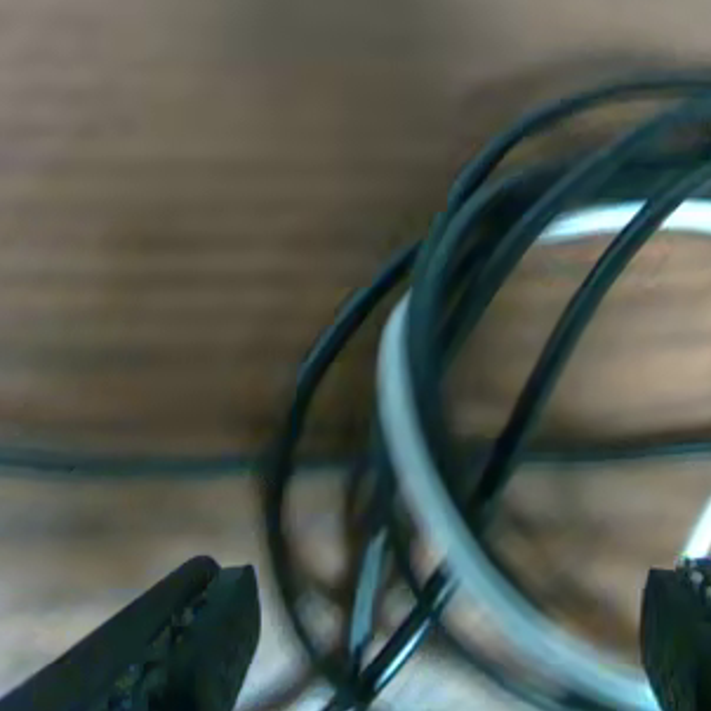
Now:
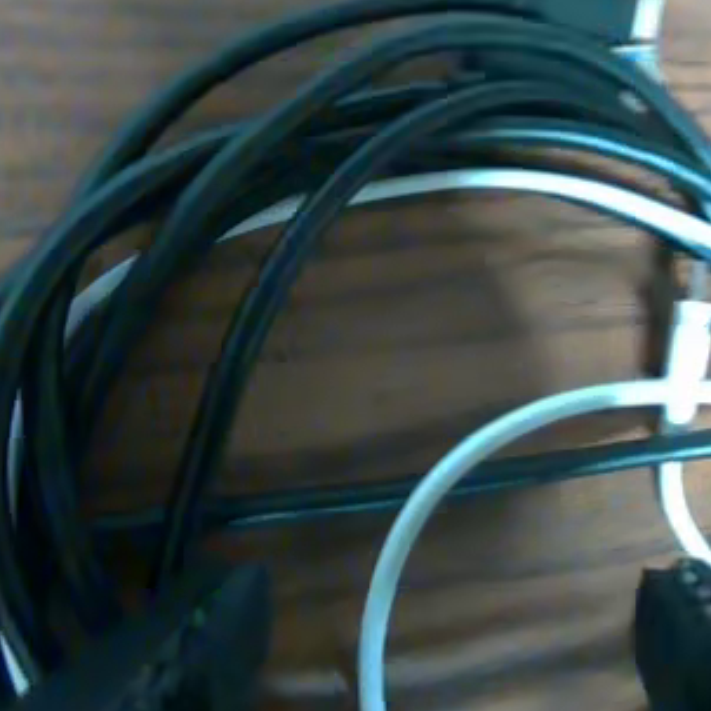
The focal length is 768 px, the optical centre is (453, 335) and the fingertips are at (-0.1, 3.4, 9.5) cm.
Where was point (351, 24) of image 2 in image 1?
[609, 100]
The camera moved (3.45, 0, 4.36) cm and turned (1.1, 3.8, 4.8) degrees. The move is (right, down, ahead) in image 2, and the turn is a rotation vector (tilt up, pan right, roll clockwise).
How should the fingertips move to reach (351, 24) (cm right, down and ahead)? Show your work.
In image 1: (609, 100)
Lens distortion: small
With the camera's turn undone = (609, 100) rotated by (-1.1, -3.8, -4.8) degrees = (537, 108)
Shift in x = 537 - 351 = 186 px
Pixels from centre = 537 - 453 = 84 px
Depth = (focal length × move right - pixels from centre × move ahead) / shift = (768 × 3.45 - 84 × 4.36) / 186 = (2649.6 - 366.24) / 186 = 2283.36 / 186 = 12.3 cm
Right of the camera = (x - centre x) × depth / focal length = (351 - 453) × 12.3 / 768 = -1.6 cm
Down from the camera = (y - centre y) × depth / focal length = (24 - 335) × 12.3 / 768 = -5.0 cm
Offset = (right, down, depth) - fingertips = (-1.6, -5.0, 12.3) - (-0.1, 3.4, 9.5) = (-1.5, -8.4, 2.8) cm
Between the fingers? no
